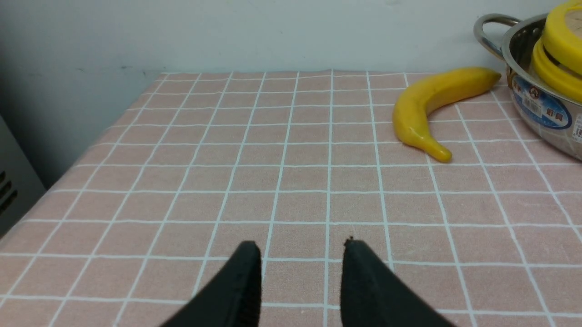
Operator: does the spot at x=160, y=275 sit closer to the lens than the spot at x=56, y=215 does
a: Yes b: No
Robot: a
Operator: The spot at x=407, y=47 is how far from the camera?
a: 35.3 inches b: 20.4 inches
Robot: b
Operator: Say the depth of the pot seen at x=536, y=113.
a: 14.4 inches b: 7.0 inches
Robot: a
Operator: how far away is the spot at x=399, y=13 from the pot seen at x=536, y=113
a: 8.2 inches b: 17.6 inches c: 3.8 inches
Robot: a
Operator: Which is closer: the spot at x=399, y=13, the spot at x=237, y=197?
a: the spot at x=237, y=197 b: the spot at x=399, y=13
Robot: a
